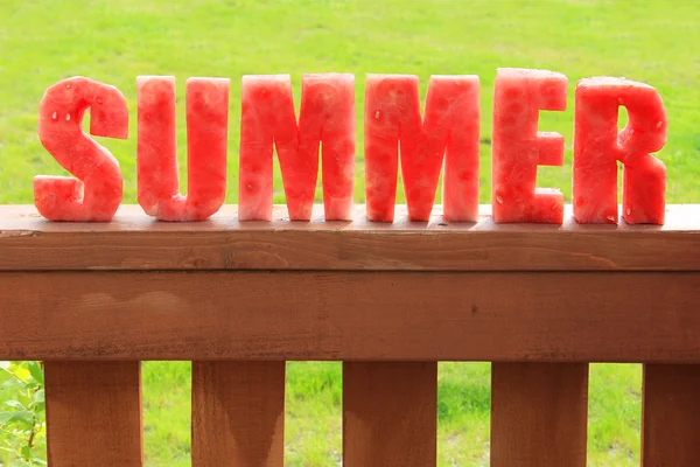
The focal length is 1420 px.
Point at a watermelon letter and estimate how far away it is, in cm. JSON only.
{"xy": [525, 145], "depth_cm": 136.1}
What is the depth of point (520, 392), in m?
1.42
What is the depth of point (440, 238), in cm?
134.1
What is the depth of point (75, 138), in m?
1.37
